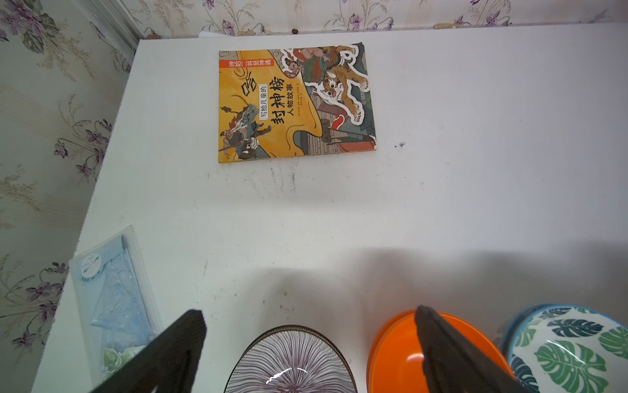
<question>the depth at the spot at pixel column 98, row 282?</question>
<answer>28.3cm</answer>
<question>How far away does the spot at pixel column 356, row 138 sit from the point where this was shot?</question>
<answer>31.5cm</answer>
<question>Pick the farther one: the spot at pixel column 242, row 60 or the spot at pixel column 467, row 181.</question>
<answer>The spot at pixel column 242, row 60</answer>
